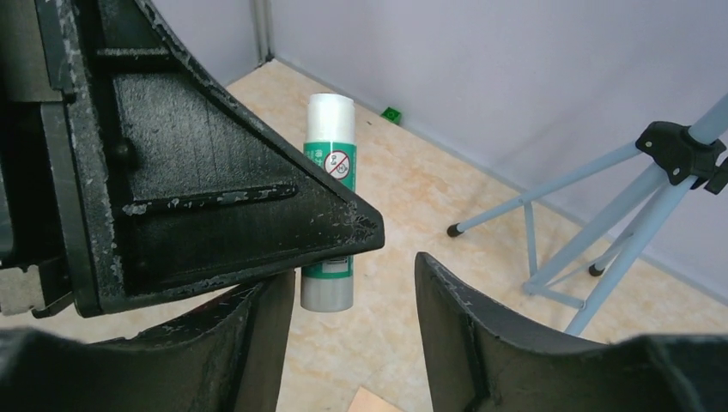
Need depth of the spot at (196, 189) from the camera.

103mm

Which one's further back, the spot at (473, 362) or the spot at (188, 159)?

The spot at (188, 159)

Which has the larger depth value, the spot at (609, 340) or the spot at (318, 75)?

The spot at (318, 75)

